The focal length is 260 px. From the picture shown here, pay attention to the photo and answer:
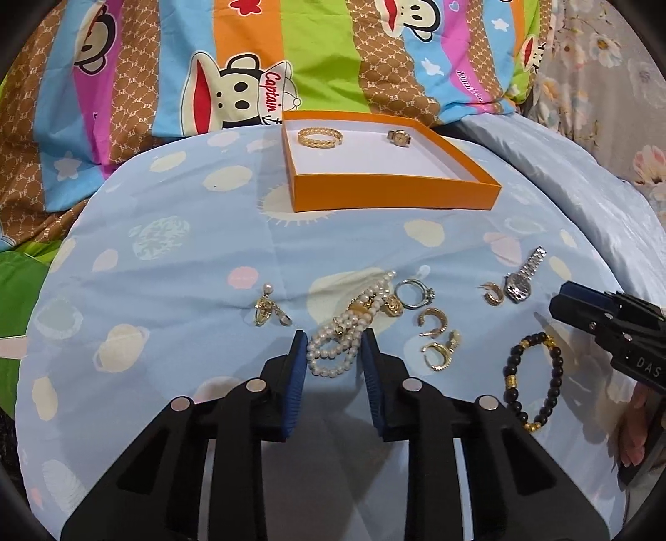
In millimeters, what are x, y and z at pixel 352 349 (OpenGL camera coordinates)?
(10, -40, -124)

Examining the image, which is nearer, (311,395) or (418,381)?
(418,381)

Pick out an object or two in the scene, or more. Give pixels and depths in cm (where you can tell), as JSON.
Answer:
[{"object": "gold bangle", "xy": [320, 137]}, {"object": "orange tray", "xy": [395, 192], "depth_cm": 19.4}, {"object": "small gold watch", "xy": [399, 137], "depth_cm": 31.0}, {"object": "pearl bracelet", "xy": [333, 353]}]

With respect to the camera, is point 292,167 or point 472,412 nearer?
point 472,412

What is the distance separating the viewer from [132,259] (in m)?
0.148

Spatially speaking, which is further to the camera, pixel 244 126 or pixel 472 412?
pixel 244 126

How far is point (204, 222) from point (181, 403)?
0.149 m

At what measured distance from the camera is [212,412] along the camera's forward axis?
0.227ft

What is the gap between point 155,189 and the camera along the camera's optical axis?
20.7 centimetres

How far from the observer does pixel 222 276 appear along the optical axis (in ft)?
0.485

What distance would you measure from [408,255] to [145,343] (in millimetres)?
176

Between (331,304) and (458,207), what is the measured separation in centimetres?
16.4

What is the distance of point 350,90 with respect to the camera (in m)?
0.405

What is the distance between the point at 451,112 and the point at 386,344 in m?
0.514

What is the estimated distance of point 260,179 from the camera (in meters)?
0.221

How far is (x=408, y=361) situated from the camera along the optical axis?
12.3 centimetres

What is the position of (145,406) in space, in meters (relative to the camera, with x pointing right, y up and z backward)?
(-0.095, -0.069, -0.090)

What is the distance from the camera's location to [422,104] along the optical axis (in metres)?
0.399
